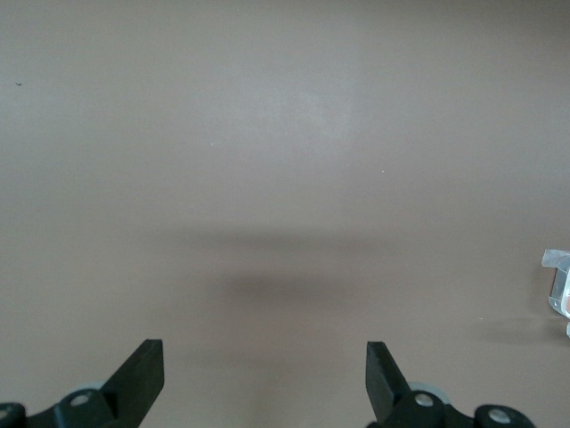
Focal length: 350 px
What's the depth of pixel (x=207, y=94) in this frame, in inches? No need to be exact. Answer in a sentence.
The depth of pixel (x=207, y=94) is 21 in.
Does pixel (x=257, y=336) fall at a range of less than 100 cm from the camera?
Yes.
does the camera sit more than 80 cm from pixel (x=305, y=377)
No.
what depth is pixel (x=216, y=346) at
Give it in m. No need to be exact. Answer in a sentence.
The distance between the lens and pixel (x=216, y=346) is 0.60 m.
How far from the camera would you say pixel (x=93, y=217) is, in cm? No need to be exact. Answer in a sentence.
The depth of pixel (x=93, y=217) is 56 cm.
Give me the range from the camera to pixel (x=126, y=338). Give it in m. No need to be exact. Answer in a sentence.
Pixel (x=126, y=338) is at a depth of 0.60 m.
